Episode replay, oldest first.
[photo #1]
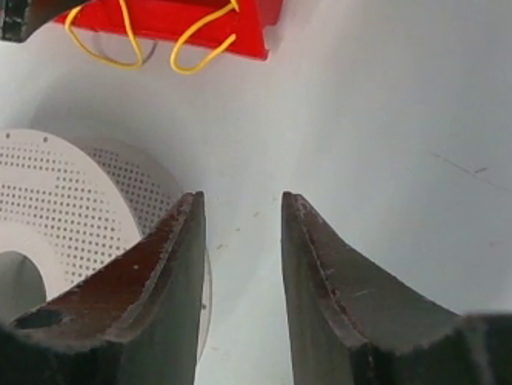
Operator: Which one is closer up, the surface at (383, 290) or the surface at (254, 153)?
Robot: surface at (383, 290)
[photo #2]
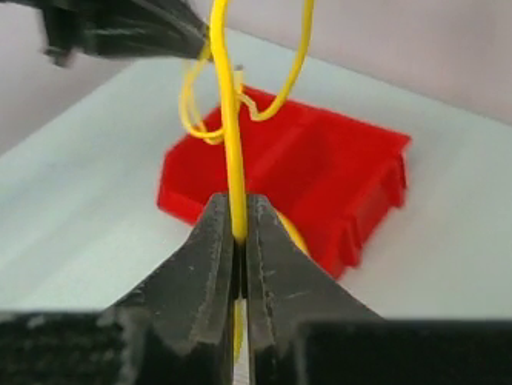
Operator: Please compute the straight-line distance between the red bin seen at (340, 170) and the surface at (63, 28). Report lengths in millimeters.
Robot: 412
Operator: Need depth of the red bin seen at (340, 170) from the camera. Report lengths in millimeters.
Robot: 701
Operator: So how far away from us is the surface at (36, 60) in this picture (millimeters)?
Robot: 947
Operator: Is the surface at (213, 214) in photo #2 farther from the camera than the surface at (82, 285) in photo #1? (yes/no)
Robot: yes
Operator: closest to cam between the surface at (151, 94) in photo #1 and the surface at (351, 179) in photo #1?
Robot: surface at (351, 179) in photo #1
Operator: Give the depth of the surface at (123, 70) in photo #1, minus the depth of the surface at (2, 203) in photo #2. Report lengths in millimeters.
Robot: -431
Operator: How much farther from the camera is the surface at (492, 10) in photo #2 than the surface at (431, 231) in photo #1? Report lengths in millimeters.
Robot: 299
